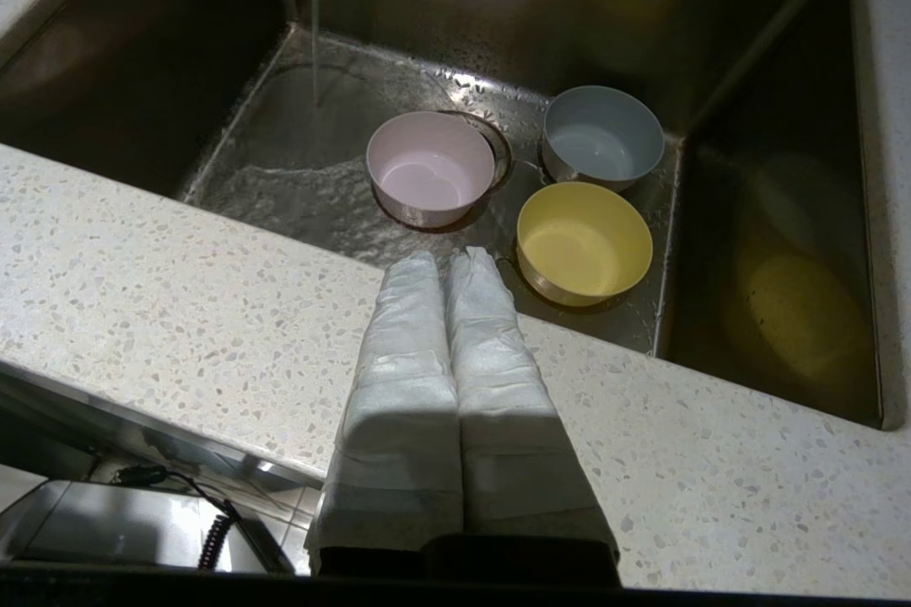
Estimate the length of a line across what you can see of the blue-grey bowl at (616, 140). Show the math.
Real size ≈ 12.4 cm
Edge pixels: (543, 120), (663, 153)
Apparent size = √((663 − 543)² + (153 − 120)²) = 124 px
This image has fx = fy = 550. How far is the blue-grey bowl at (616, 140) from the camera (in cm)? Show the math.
Depth = focal length × real size ÷ apparent size = 550 × 12.4 ÷ 124 = 55.0 cm
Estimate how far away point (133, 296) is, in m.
0.24
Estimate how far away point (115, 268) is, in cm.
25.1
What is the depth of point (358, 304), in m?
0.25
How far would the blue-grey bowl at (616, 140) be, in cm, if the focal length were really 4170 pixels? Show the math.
Depth = focal length × real size ÷ apparent size = 4170 × 12.4 ÷ 124 = 417.0 cm
